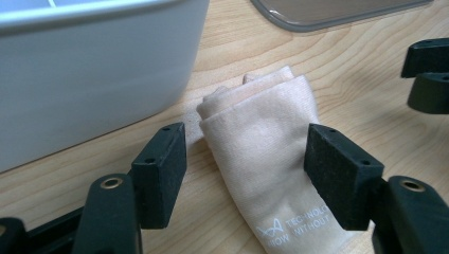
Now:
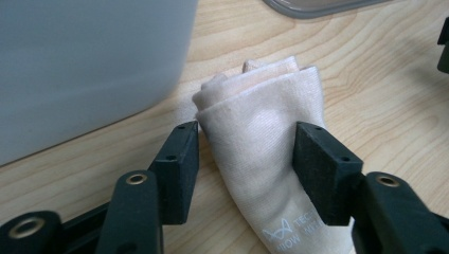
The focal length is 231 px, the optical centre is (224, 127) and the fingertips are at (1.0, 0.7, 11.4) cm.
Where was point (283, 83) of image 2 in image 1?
[278, 92]
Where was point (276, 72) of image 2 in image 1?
[272, 82]
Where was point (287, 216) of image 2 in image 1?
[280, 216]
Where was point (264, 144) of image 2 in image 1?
[258, 151]
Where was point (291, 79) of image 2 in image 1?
[286, 87]
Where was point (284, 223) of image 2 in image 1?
[276, 223]
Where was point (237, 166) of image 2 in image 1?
[233, 170]
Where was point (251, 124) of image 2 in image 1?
[244, 133]
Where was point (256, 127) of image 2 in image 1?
[249, 136]
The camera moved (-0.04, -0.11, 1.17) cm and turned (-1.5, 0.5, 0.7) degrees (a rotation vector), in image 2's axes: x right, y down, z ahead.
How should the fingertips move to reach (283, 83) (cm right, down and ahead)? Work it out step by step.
In image 1: (278, 92)
Lens distortion: small
Without the rotation = (278, 92) rotated by (1.5, -0.5, -0.7) degrees = (276, 85)
Parallax in x = 276 − 283 = -7 px, too small to triangulate
Depth ≈ 9.1 cm
Right of the camera = (x − centre x) × depth ÷ focal length = (283 − 224) × 9.1 ÷ 231 = 2.3 cm
Down from the camera = (y − centre y) × depth ÷ focal length = (83 − 127) × 9.1 ÷ 231 = -1.7 cm
Offset = (right, down, depth) − fingertips = (2.3, -1.7, 9.1) − (1.0, 0.7, 11.4) = (1.3, -2.4, -2.3) cm
Would the fingertips close on that exact spot? no
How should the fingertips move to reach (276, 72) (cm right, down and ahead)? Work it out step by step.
In image 1: (272, 82)
Lens distortion: small
Without the rotation = (272, 82) rotated by (1.5, -0.5, -0.7) degrees = (270, 75)
Parallax in x = 270 − 276 = -6 px, too small to triangulate
Depth ≈ 9.3 cm
Right of the camera = (x − centre x) × depth ÷ focal length = (276 − 224) × 9.3 ÷ 231 = 2.1 cm
Down from the camera = (y − centre y) × depth ÷ focal length = (72 − 127) × 9.3 ÷ 231 = -2.2 cm
Offset = (right, down, depth) − fingertips = (2.1, -2.2, 9.3) − (1.0, 0.7, 11.4) = (1.1, -2.9, -2.1) cm
Would the fingertips close on that exact spot? no
